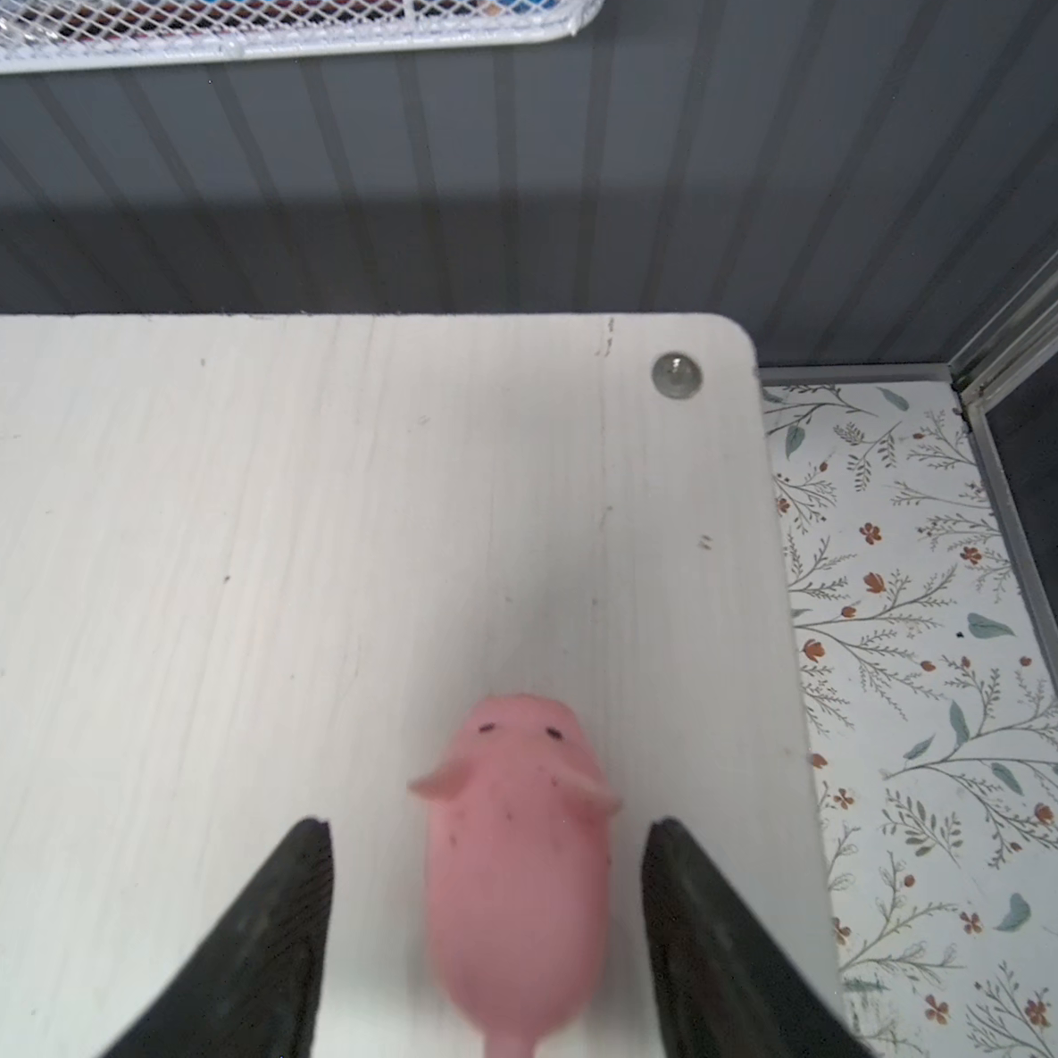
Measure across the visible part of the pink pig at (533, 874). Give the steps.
Actual size ≈ 2.9 cm
Endpoints: (426, 887), (610, 866)
Apparent size = √((610 − 426)² + (887 − 866)²) = 185 px
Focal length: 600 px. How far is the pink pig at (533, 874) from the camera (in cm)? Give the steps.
Depth = focal length × actual size ÷ apparent size = 600 × 2.9 ÷ 185 = 9.4 cm
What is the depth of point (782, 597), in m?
0.127
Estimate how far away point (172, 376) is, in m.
0.164
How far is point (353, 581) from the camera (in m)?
0.137
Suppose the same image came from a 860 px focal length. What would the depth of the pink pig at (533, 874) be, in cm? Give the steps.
Depth = focal length × actual size ÷ apparent size = 860 × 2.9 ÷ 185 = 13.5 cm
